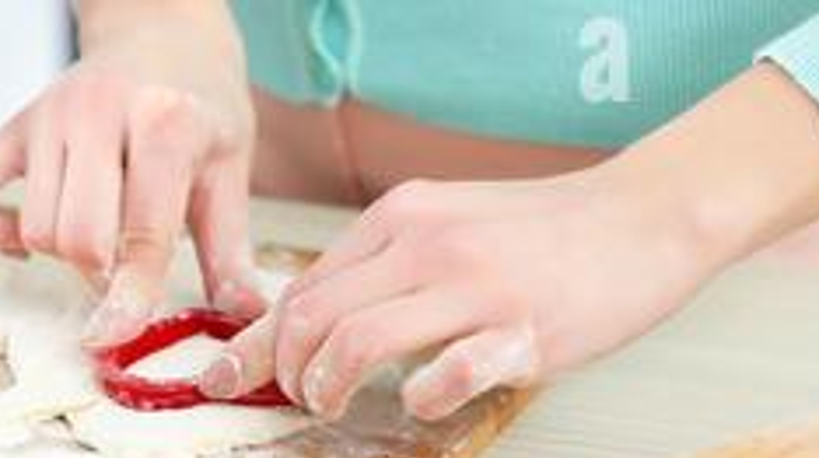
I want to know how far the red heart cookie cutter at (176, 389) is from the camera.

The camera is 1432mm from the red heart cookie cutter at (176, 389).

